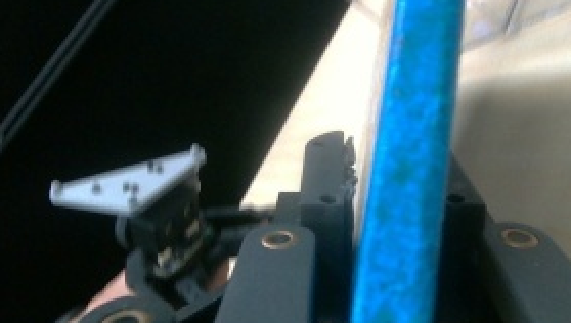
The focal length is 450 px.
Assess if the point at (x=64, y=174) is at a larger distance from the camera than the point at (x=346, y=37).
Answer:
yes
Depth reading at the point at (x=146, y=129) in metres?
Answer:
1.29 meters
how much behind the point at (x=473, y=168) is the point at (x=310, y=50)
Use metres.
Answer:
1.19 meters
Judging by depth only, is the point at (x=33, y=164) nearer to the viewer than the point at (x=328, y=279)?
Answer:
no
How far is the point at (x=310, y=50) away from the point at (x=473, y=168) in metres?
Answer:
1.25 meters
